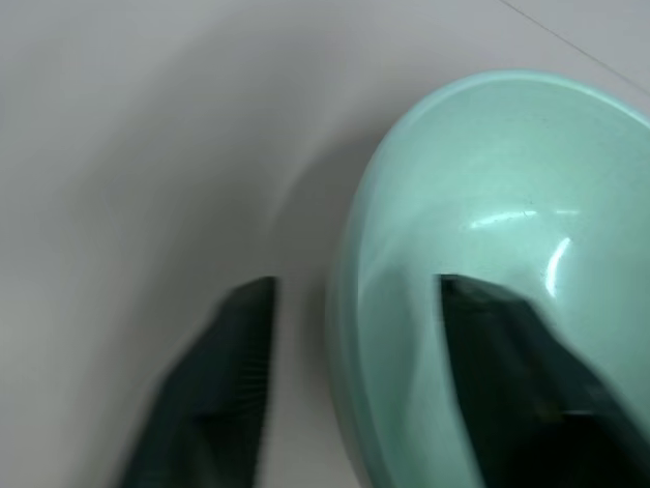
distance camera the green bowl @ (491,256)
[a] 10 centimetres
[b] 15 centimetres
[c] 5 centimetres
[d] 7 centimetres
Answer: [b] 15 centimetres
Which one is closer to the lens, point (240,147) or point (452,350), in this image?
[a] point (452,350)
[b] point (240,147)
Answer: [a] point (452,350)
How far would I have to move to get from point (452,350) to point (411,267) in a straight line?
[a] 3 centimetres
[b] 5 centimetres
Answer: [b] 5 centimetres
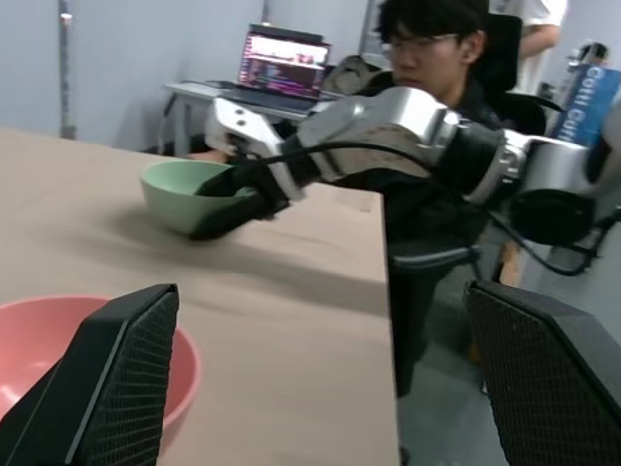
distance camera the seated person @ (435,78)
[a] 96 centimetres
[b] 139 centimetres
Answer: [a] 96 centimetres
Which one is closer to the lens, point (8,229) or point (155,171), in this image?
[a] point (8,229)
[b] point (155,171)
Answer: [a] point (8,229)
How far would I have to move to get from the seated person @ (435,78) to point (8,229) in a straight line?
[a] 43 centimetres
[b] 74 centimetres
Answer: [b] 74 centimetres
